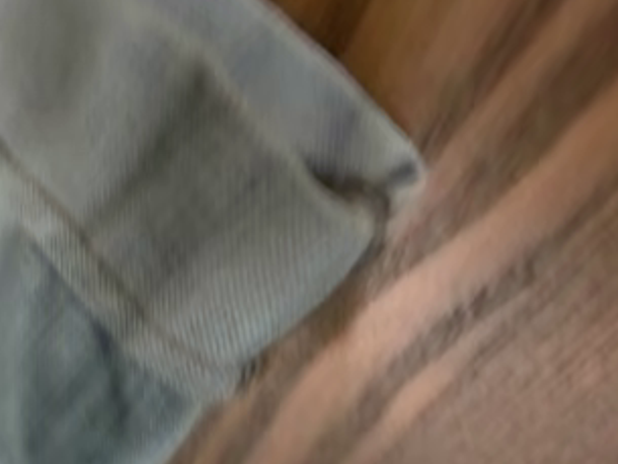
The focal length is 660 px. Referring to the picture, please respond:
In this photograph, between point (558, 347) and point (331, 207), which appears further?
point (558, 347)

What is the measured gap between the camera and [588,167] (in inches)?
3.56

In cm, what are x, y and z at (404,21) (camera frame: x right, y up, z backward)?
(1.0, 2.4, -7.8)

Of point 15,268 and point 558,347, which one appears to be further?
point 558,347

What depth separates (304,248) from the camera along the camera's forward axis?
0.086 metres

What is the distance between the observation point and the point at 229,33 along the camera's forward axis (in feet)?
0.244

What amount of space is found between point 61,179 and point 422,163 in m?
0.046

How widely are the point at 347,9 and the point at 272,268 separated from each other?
32mm

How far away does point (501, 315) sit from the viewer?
10.4 centimetres

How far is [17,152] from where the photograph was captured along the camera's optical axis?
0.079 m

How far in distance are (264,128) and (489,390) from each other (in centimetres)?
6.2

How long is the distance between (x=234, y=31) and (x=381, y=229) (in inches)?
1.35

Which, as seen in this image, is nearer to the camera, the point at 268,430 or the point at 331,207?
the point at 331,207

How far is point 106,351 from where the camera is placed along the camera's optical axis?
93mm

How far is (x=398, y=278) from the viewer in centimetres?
9.9

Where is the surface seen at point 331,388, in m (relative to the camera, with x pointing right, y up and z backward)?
(0.004, -0.026, -0.111)

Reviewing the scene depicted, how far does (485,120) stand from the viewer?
86 millimetres

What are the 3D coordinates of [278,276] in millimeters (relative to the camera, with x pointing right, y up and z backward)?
(-4, -6, -87)

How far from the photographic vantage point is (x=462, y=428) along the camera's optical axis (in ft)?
0.388

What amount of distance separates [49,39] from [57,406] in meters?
0.057
